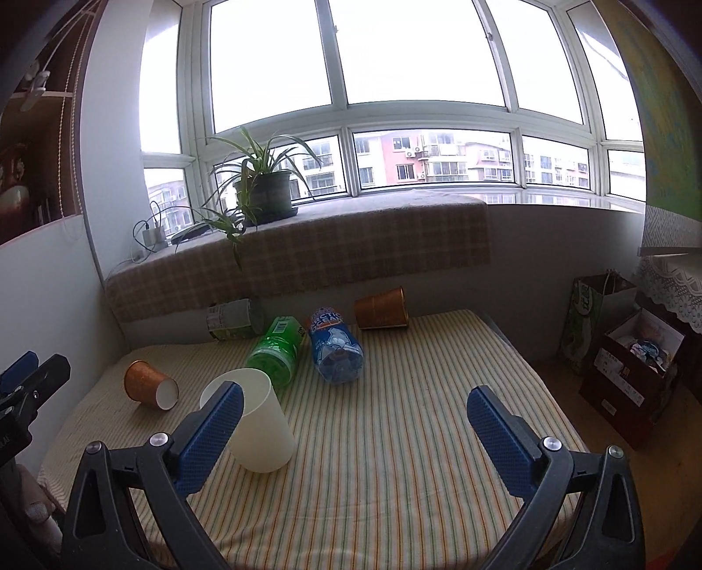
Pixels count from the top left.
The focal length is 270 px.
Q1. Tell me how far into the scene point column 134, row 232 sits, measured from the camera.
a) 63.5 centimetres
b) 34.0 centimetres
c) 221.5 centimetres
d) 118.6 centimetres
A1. a

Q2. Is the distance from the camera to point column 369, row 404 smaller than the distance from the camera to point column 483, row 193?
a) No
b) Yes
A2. b

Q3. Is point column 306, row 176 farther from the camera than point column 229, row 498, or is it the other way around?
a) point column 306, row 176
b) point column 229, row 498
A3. a

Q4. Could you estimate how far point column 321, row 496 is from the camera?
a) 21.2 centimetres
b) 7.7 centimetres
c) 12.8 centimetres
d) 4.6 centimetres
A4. a

